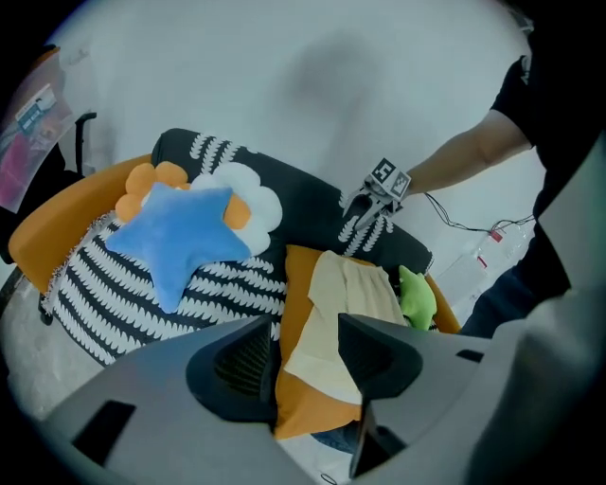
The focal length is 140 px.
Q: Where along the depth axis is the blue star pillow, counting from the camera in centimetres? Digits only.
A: 23.2
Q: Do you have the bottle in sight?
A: No.
